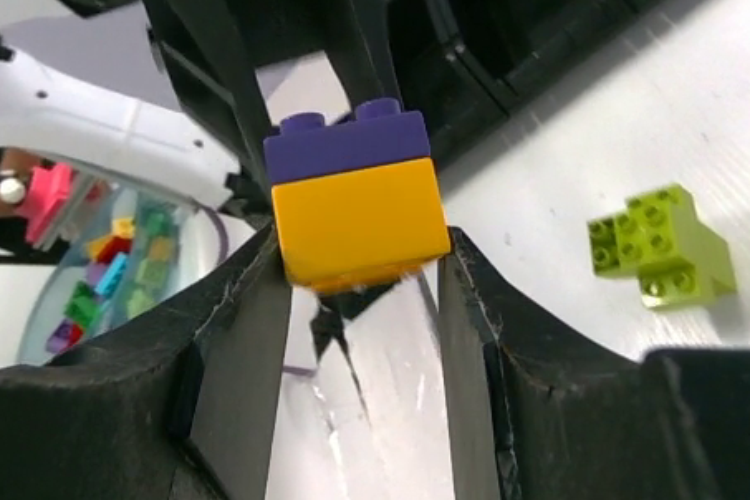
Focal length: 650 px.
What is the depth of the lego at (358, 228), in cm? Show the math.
Physical span ~ 3.1 cm
Edge pixels: (279, 243), (442, 213)
Apparent span = sqrt((442 - 279)**2 + (243 - 213)**2) = 166 px
Distance from the camera = focal length * physical span / apparent span = 650 * 3.1 / 166 = 12.1 cm
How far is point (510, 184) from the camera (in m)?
0.525
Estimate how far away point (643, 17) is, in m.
0.490
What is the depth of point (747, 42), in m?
0.420
